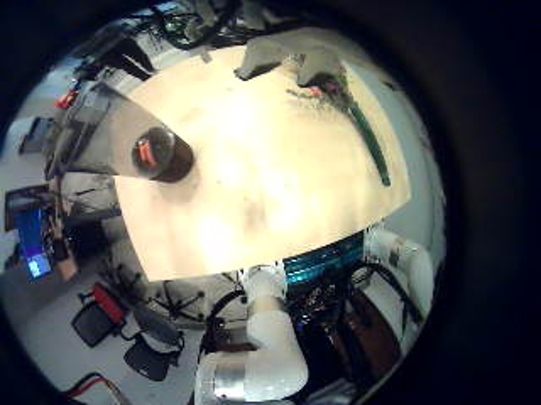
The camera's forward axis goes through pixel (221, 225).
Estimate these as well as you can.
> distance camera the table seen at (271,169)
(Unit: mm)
approximately 268 millimetres
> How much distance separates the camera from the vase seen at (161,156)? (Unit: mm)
approximately 194 millimetres
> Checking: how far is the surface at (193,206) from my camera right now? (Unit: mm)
approximately 319 millimetres
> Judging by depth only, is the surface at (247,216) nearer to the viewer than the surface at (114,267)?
yes
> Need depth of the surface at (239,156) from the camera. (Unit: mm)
approximately 275 millimetres
